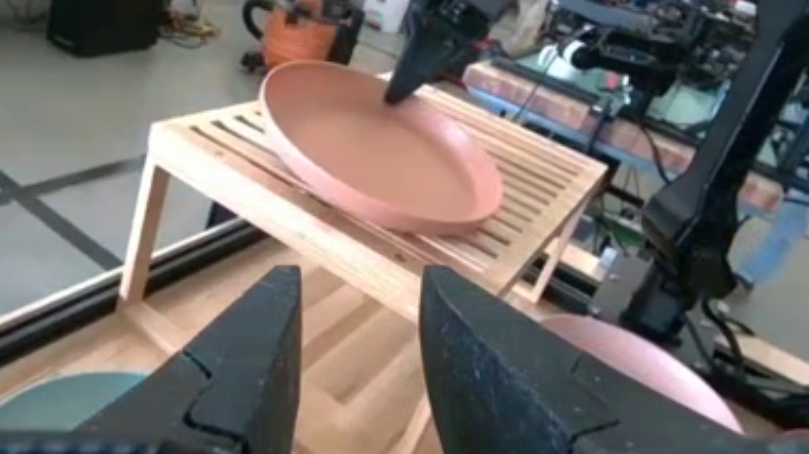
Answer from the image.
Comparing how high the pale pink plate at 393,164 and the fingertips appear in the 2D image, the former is higher.
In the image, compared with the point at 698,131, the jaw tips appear lower.
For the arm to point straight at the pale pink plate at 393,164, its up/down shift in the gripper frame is 10.9 centimeters down.
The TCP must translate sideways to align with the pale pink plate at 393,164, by 5.3 centimeters to the right.
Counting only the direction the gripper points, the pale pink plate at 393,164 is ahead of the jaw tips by 38.6 centimeters.
